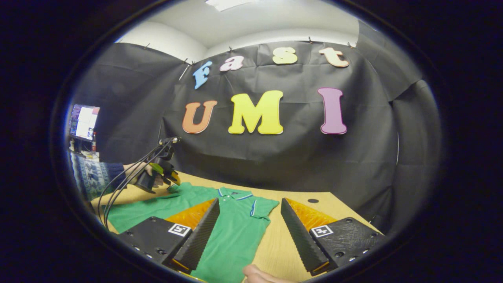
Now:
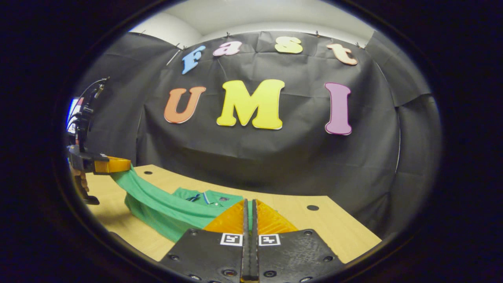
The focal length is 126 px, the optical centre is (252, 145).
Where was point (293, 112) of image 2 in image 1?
[292, 117]
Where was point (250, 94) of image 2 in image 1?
[255, 105]
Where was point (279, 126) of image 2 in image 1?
[281, 131]
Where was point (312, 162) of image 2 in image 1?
[312, 161]
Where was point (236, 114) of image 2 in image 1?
[244, 123]
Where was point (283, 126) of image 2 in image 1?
[284, 131]
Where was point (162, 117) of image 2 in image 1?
[181, 129]
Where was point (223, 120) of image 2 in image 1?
[234, 129]
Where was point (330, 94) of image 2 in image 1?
[323, 98]
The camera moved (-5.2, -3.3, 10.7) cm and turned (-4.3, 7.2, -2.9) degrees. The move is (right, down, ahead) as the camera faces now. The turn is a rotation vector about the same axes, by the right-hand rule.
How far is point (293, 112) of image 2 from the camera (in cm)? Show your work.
In image 1: (292, 117)
Lens distortion: too large to triangulate
Depth ≈ 57.0 cm
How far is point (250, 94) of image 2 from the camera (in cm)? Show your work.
In image 1: (255, 105)
Lens distortion: too large to triangulate
Depth ≈ 62.1 cm
